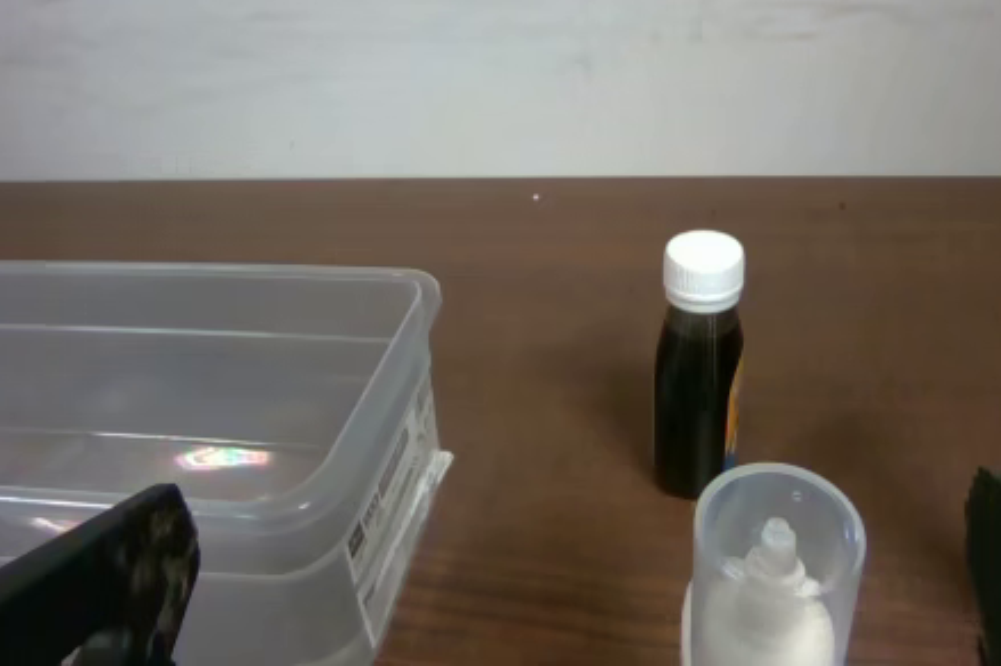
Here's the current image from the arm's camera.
Quick check: width of the white cap at (705, 254)?
A) 5.8 inches
B) 1.1 inches
C) 2.0 inches
D) 3.4 inches
Answer:
B
the dark rounded bottle at (701, 345) broader than 0.75 inches
A) Yes
B) No
Answer:
A
Depth estimate for the dark rounded bottle at (701, 345), please.
A) 11.3 inches
B) 21.7 inches
C) 5.8 inches
D) 41.9 inches
Answer:
A
distance the white cap at (705, 254) and the dark rounded bottle at (701, 345)
A) 0.5 inches
B) 2.4 inches
C) 0.8 inches
D) 1.4 inches
Answer:
D
